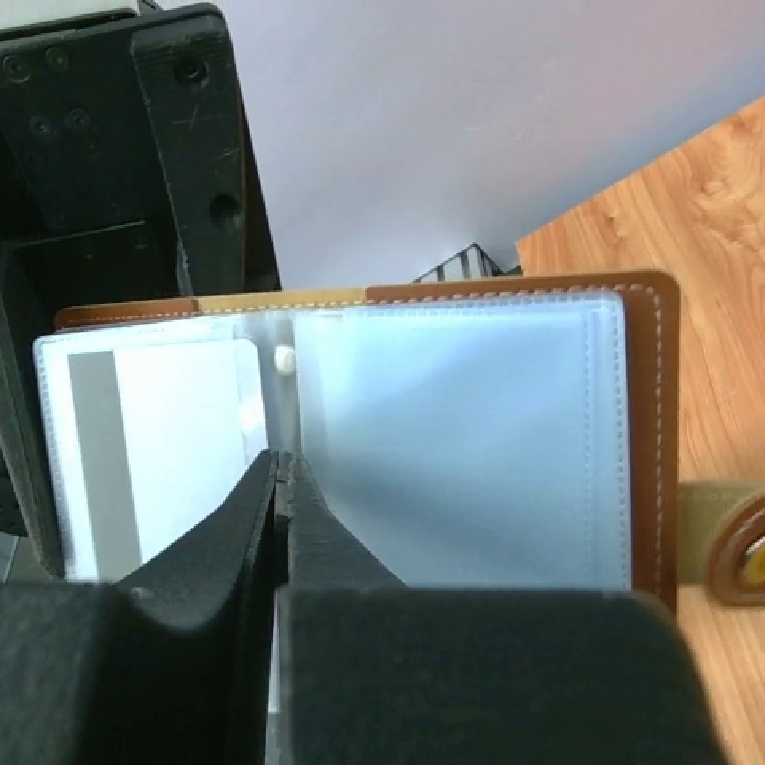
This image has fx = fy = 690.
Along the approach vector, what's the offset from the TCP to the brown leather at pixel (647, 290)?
approx. 13 millimeters
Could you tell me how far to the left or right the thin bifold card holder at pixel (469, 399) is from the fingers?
right by 37 millimeters
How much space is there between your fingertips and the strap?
approx. 93 millimeters
